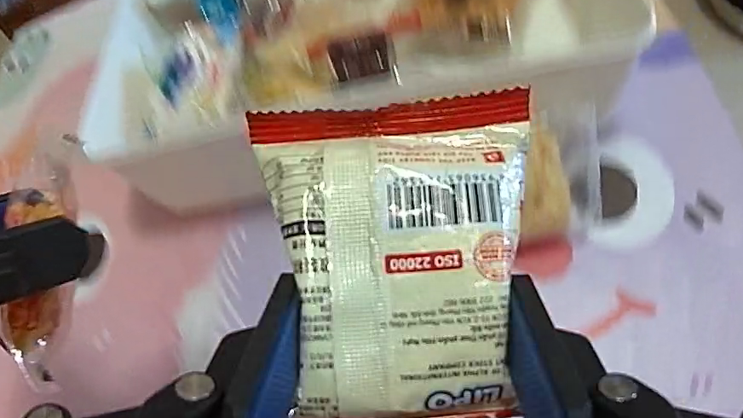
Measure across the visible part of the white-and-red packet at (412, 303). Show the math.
Real span ~ 7.0 cm
Endpoints: (391, 118), (425, 415)
Apparent span = sqrt((425 - 391)**2 + (415 - 118)**2) = 299 px
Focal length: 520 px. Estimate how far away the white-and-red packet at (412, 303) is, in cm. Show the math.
Depth = focal length * real span / apparent span = 520 * 7.0 / 299 = 12.2 cm
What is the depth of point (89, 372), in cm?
26.8
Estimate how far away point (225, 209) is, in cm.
31.2
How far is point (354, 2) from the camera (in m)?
0.332
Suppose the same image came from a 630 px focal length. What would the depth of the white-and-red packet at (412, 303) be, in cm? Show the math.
Depth = focal length * real span / apparent span = 630 * 7.0 / 299 = 14.7 cm
